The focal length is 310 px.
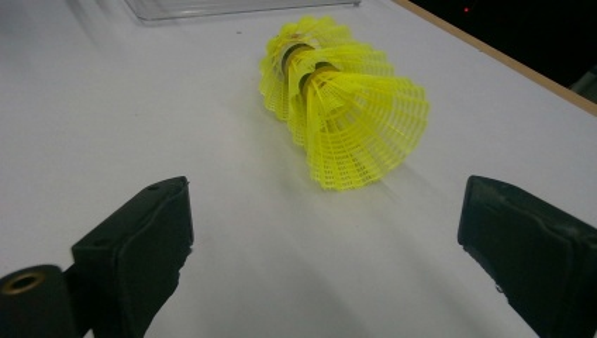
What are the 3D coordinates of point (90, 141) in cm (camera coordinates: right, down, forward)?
(-10.7, -1.4, 15.7)

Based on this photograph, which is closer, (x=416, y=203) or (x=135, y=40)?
(x=416, y=203)

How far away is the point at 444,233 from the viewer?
0.16 m

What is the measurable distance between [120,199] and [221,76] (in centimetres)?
11.4

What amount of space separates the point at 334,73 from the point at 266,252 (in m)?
0.09

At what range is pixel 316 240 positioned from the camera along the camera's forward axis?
14.4 cm

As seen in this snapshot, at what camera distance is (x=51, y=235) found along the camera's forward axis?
12.3 centimetres

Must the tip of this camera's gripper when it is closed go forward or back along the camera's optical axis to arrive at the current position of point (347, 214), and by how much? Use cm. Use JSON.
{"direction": "forward", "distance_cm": 4.5}

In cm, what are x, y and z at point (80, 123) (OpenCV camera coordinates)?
(-11.7, -2.5, 16.4)

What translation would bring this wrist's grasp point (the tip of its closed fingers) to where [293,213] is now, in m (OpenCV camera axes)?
(-0.011, 0.015, 0.039)

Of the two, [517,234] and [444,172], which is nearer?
[517,234]

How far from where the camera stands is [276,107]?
18.9 centimetres

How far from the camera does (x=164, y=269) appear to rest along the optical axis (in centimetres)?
7.3

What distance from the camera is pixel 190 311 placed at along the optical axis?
0.11 m

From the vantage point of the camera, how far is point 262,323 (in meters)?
0.12

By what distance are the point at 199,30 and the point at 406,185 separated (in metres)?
0.21

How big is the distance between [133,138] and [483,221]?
0.538 feet

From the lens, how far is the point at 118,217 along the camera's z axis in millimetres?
68

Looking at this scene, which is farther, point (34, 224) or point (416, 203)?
point (416, 203)

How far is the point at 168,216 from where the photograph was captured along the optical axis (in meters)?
0.07

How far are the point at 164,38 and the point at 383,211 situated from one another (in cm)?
20.7

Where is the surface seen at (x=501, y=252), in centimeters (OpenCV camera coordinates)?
(5.1, 2.1, 7.7)

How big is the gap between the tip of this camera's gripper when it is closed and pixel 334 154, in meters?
0.07

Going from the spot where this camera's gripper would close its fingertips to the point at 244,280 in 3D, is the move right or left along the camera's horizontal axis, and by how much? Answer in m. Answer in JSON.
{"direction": "left", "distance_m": 0.031}

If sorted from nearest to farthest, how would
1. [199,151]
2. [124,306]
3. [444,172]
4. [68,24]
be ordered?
[124,306], [199,151], [444,172], [68,24]

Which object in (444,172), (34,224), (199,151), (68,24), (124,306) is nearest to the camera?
(124,306)

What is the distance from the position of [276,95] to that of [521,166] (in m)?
0.18
